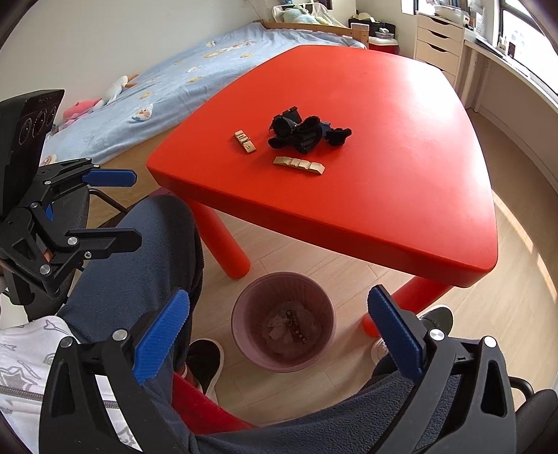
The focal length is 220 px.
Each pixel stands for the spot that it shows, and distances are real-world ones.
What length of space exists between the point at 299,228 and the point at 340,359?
1.594 feet

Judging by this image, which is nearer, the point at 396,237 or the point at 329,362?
the point at 396,237

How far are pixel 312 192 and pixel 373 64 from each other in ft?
1.647

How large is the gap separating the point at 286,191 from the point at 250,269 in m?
0.512

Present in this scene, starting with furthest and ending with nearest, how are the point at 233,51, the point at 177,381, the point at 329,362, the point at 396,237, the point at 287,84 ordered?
the point at 233,51
the point at 329,362
the point at 287,84
the point at 177,381
the point at 396,237

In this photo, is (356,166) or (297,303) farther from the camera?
(297,303)

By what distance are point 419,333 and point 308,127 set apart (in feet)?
0.754

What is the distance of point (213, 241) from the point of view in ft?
1.701

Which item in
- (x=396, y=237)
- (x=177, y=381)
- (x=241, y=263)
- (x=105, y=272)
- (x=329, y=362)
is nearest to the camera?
(x=396, y=237)

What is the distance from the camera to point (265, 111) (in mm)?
328

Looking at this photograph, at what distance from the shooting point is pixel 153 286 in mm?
241

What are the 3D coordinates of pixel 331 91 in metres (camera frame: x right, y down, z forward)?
(0.097, -0.250, 0.345)

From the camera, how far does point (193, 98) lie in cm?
61.4

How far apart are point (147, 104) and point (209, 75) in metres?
0.302

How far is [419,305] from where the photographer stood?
0.294m

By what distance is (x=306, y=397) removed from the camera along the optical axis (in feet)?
1.535

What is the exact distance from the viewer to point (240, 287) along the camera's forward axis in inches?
26.42

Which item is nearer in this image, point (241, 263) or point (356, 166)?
point (356, 166)

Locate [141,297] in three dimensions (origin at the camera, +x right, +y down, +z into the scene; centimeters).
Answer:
(-16.9, 8.6, 22.4)

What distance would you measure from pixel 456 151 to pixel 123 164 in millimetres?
894

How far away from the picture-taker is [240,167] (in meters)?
0.258

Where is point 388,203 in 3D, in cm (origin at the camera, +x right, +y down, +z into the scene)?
(10.9, -2.4, 20.1)

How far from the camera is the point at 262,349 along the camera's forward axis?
0.480 meters
